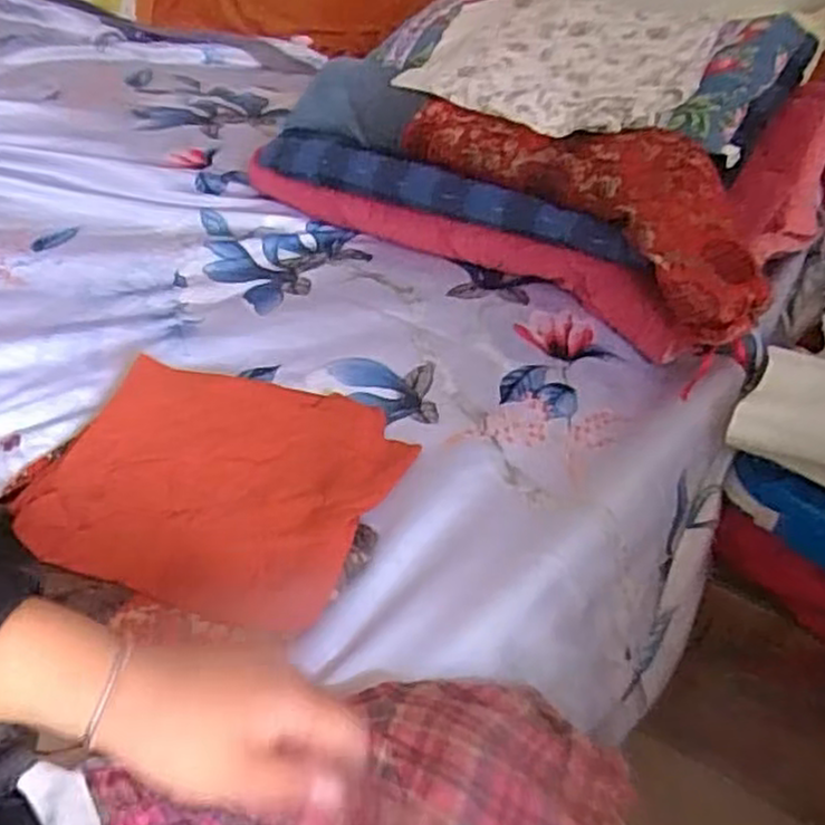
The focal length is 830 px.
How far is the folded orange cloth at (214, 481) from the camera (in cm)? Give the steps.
Opposite edges: (27, 471), (339, 585)
Physical size ≈ 25.7 cm
Size in the image = sqrt((339 - 27)^2 + (585 - 471)^2) = 332 px
Distance = focal length * physical size / size in the image = 830 * 25.7 / 332 = 64.2 cm
